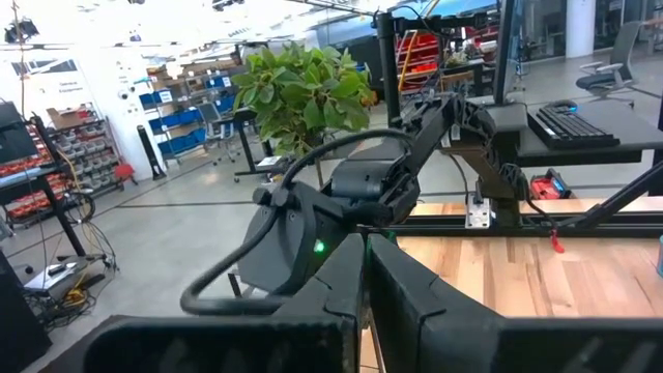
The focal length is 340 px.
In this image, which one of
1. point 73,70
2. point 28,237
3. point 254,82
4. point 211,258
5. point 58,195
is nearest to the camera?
point 254,82

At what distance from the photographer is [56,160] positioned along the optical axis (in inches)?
110.09

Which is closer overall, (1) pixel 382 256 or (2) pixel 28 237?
(1) pixel 382 256

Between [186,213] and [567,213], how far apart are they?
4.07 m

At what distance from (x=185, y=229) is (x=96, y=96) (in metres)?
3.17

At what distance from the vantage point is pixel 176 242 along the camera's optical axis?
3344 mm

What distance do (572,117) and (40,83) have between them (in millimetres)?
6217

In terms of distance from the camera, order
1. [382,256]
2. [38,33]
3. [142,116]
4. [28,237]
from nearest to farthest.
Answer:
1. [382,256]
2. [28,237]
3. [38,33]
4. [142,116]

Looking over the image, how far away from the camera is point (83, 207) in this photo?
3.20 m

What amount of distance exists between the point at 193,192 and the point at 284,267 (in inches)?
199.26

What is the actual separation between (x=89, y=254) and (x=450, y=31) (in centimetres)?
354.2

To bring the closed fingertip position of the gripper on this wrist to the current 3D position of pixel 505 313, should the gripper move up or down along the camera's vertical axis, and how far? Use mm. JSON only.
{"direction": "down", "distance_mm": 178}

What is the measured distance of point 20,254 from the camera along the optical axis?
3456mm

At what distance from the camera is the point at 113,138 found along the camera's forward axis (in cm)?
538.2

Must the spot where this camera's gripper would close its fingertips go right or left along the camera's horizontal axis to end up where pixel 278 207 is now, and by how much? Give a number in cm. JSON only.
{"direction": "left", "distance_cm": 5.1}

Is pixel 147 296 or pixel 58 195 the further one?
pixel 58 195

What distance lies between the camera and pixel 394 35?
1116 millimetres

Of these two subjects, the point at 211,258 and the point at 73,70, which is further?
the point at 73,70

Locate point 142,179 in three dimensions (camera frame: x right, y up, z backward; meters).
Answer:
(-3.331, 0.172, -5.782)

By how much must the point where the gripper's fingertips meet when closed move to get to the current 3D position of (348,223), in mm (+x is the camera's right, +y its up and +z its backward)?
(1, -8, -161)

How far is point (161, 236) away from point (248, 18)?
377.1 cm

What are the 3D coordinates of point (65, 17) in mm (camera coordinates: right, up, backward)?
(-3757, 2414, -4642)

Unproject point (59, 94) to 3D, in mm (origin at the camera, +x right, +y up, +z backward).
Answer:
(-4007, 1383, -4834)

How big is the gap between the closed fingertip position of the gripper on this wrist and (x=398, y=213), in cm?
17.7

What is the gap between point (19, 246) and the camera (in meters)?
3.65

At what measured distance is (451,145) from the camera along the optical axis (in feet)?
1.58

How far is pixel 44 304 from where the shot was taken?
2451 millimetres
